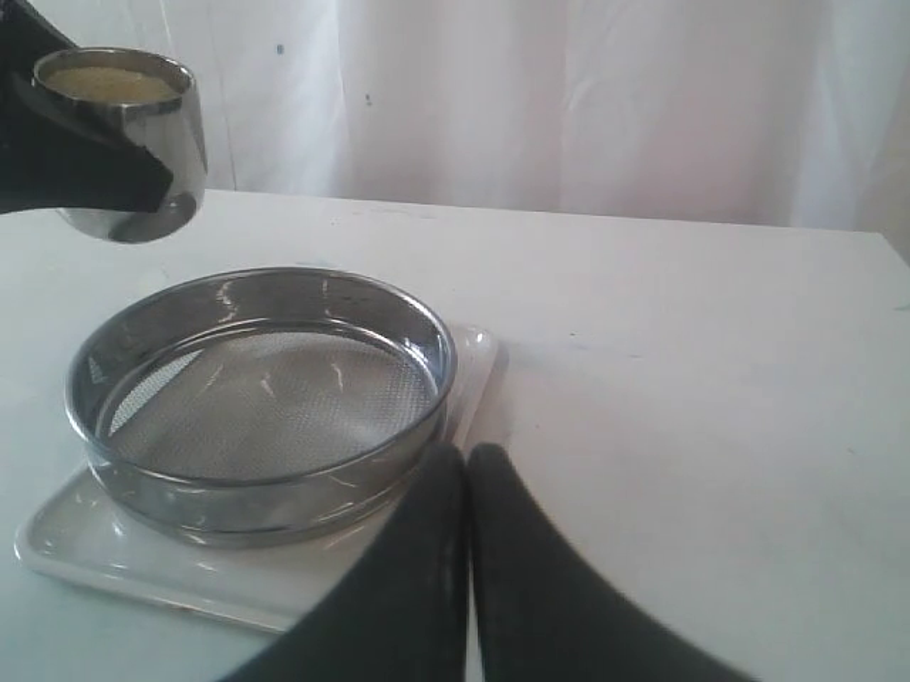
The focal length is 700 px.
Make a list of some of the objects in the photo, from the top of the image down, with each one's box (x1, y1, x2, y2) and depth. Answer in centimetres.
- round metal sieve: [67, 269, 456, 546]; 41.8 cm
- white plastic tray: [16, 327, 498, 632]; 33.9 cm

